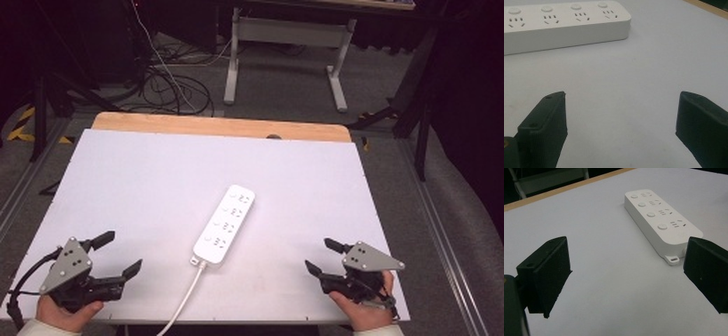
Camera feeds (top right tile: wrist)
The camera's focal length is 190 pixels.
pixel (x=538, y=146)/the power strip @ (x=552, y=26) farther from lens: the power strip @ (x=552, y=26)
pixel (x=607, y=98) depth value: 0.209 m
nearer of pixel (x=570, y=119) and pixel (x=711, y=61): pixel (x=570, y=119)
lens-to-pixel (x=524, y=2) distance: 0.336 m
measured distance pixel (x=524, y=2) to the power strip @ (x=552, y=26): 0.149 m
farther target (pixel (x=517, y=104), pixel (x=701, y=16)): pixel (x=701, y=16)
